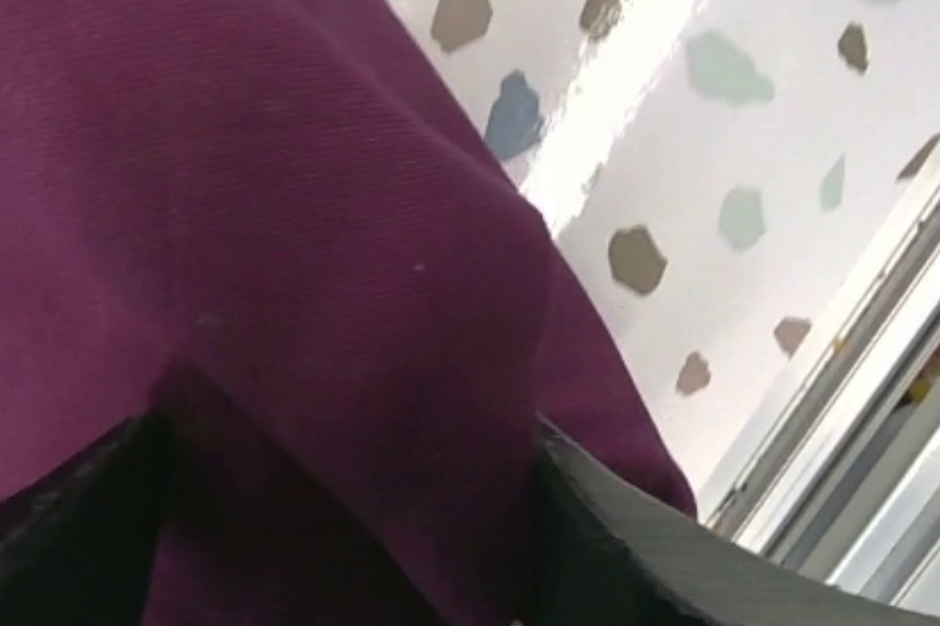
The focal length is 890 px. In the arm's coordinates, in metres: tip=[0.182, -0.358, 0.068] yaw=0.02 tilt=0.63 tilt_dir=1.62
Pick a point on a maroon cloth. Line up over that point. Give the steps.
Maroon cloth: at (39, 112)
Spot straight below the gripper: (335, 423)
Offset right in the image ≈ -0.033 m
Offset up in the image ≈ 0.052 m
Image right, in the arm's axes = (cos(yaw), sin(yaw)) = (cos(0.02), sin(0.02)) = (1.000, 0.020)
Image up, in the arm's axes = (-sin(yaw), cos(yaw)) = (-0.020, 1.000)
Move = offset right · image right + offset up · image up = -0.033 · (1.000, 0.020) + 0.052 · (-0.020, 1.000) = (-0.034, 0.051) m
New position = tip + move = (0.182, -0.358) + (-0.034, 0.051) = (0.148, -0.307) m
Distance to move = √((-0.034)² + 0.051²) = 0.061 m
Lined up already (within 0.02 m)? 0.061 ≥ 0.02, so no
